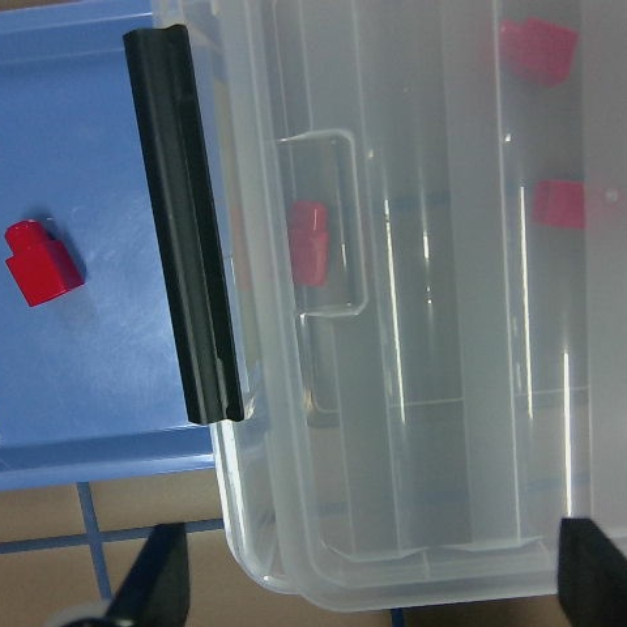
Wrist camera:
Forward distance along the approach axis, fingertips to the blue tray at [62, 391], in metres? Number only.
0.301
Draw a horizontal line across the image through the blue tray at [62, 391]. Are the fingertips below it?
yes
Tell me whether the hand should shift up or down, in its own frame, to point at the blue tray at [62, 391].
down
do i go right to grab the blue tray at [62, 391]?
no
